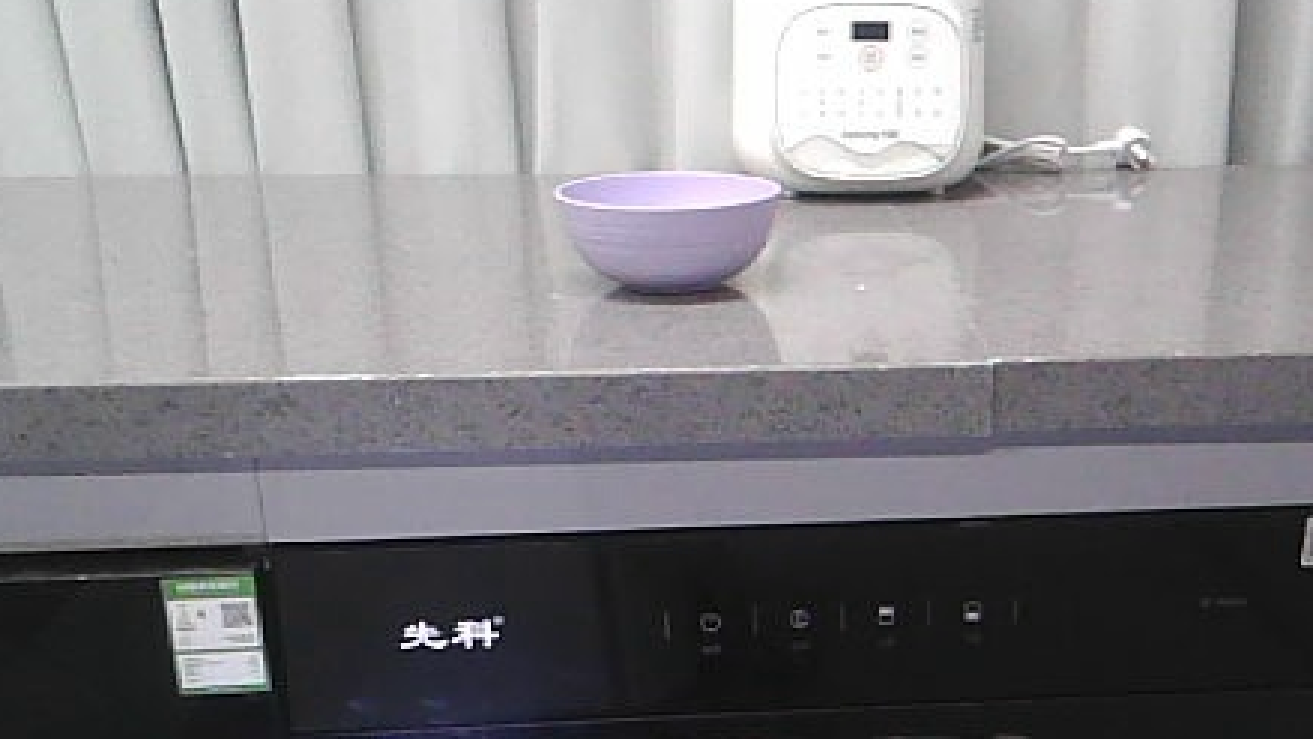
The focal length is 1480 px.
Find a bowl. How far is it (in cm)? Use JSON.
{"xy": [665, 234], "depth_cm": 83.6}
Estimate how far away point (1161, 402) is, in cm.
76.5
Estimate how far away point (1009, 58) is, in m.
1.337
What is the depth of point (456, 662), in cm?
78.9
